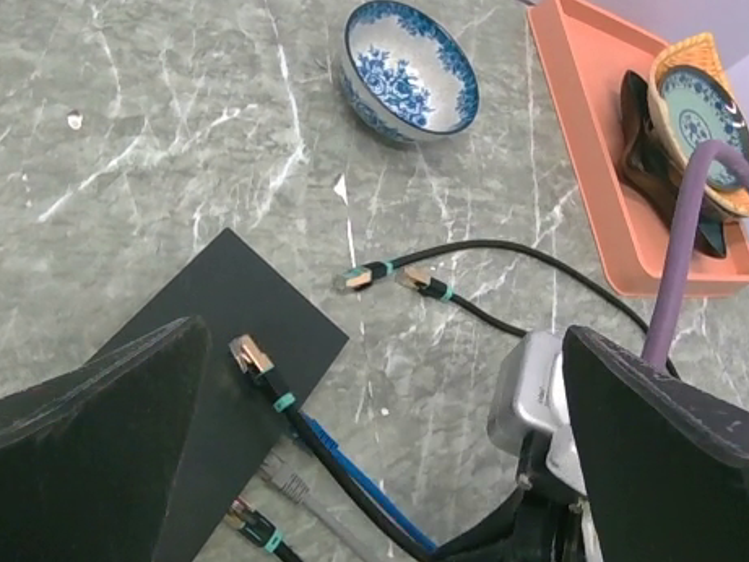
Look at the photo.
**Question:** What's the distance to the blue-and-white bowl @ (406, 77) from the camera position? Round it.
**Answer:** It's about 53 centimeters away.

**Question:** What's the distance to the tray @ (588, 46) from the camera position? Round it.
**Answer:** It's about 72 centimeters away.

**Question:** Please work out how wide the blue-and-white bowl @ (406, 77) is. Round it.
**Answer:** Roughly 12 centimeters.

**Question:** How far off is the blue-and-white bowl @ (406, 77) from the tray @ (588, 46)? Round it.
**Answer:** ~30 centimeters

